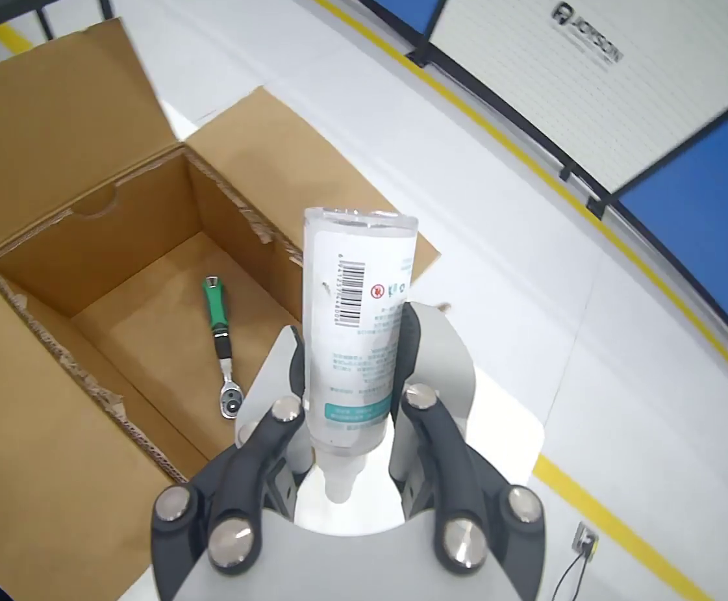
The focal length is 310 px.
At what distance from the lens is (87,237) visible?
1.109ft

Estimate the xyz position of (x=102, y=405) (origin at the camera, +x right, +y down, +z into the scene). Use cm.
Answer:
(-21.9, 8.8, 25.1)

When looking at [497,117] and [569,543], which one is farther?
[497,117]

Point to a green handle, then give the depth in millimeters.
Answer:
(217, 313), 427 millimeters

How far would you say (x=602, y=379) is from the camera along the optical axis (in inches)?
58.84

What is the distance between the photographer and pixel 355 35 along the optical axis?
191.8 centimetres

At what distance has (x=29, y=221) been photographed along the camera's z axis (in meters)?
0.283

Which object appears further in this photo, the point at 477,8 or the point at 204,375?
the point at 477,8

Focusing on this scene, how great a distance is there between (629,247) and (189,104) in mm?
2628

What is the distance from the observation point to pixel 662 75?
4.754 ft

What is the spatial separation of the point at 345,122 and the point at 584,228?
61.18 inches

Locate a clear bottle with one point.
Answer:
(355, 297)

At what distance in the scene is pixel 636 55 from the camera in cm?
146.2

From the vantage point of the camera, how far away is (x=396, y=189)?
4.963ft

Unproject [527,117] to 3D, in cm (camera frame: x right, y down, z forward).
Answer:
(102.0, -114.5, 195.3)

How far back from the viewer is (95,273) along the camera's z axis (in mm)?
380

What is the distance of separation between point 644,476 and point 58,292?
2137mm

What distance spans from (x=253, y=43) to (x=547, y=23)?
155.3cm
